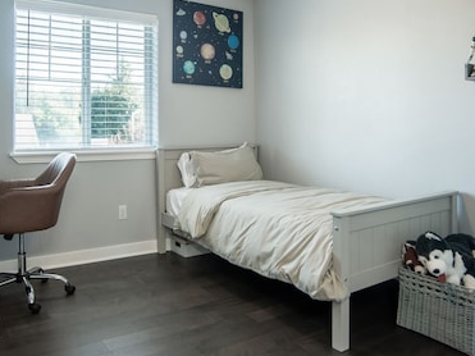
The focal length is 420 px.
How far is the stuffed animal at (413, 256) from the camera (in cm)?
237.3
